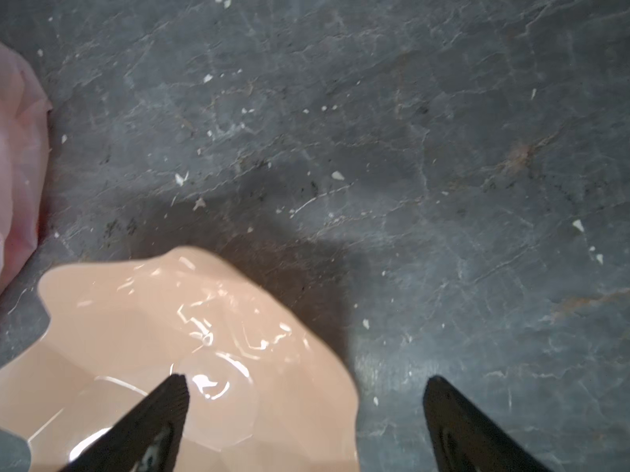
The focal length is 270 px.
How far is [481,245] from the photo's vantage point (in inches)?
7.43

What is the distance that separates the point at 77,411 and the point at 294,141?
0.25 meters

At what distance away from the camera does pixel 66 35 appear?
0.21 meters

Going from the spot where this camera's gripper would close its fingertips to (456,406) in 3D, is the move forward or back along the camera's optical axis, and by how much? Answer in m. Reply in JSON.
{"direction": "back", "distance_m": 0.019}

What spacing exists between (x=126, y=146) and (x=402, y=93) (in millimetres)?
220

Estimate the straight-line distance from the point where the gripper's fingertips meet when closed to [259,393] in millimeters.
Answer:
130

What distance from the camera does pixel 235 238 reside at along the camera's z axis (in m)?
0.21

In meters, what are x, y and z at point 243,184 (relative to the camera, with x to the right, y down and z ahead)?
(-0.057, -0.037, 0.205)

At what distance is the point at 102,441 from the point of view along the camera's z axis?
6.2cm

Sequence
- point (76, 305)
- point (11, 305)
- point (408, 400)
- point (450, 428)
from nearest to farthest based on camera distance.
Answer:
point (450, 428), point (76, 305), point (408, 400), point (11, 305)

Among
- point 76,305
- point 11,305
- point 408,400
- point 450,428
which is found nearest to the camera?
point 450,428

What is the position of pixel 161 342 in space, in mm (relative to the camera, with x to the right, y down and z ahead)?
(-117, 76, 198)

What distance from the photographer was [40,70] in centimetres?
21.8

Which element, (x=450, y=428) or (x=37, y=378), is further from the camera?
(x=37, y=378)

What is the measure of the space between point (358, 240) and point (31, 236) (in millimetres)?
270

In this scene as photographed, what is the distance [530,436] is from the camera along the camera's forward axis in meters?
0.19

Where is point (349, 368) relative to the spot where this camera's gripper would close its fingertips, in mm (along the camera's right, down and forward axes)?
(30, 46, 111)

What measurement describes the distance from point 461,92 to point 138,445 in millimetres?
234

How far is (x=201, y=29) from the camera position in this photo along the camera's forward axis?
7.88 inches

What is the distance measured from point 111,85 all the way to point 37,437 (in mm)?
257

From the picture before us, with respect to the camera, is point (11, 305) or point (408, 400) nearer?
point (408, 400)

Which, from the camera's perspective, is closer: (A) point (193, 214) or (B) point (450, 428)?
(B) point (450, 428)

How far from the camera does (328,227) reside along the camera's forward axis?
200 mm

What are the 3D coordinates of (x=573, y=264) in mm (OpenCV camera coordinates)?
(172, 18, 183)

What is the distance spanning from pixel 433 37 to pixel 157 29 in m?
0.21

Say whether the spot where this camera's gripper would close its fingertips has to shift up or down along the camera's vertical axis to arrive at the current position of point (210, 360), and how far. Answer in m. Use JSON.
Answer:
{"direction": "down", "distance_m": 0.039}

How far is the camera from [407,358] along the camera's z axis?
200 mm
